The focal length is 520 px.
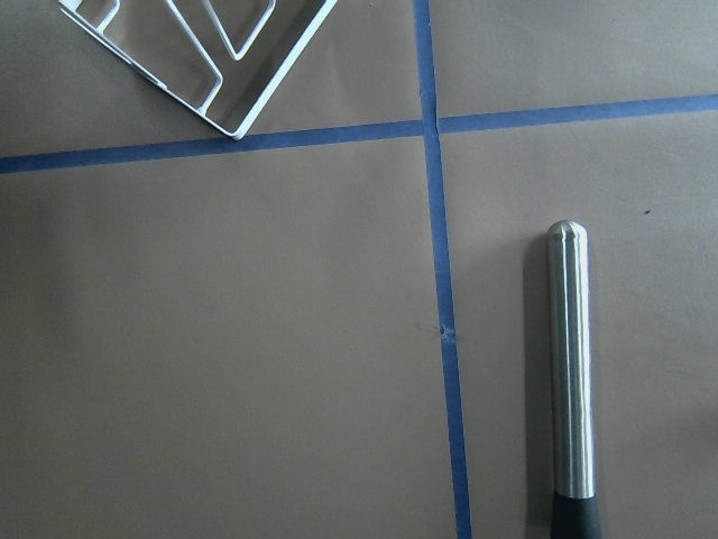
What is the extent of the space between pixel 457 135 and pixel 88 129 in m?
0.230

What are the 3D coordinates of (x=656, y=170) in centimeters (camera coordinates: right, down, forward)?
(19.2, -6.6, 33.6)

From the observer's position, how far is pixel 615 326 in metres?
0.340

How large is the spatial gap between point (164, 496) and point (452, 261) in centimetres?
24.0

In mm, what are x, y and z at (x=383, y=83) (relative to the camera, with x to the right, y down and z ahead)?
(15, -119, 328)

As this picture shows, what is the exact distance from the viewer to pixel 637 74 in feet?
1.089

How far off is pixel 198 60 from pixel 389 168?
0.136 meters

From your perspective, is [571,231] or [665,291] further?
[665,291]

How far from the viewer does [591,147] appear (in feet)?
1.095

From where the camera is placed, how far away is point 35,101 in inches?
12.65

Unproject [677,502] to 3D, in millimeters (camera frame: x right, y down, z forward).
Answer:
(213, 154, 347)

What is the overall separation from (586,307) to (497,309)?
0.053m

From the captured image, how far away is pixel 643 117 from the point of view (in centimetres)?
33.4

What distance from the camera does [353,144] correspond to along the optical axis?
0.329 metres

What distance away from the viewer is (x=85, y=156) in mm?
324

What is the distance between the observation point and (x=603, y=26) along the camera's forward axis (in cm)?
33.0

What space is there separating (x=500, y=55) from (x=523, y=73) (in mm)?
18

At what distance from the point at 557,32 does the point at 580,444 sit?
259 millimetres

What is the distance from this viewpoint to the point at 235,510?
33.8 cm
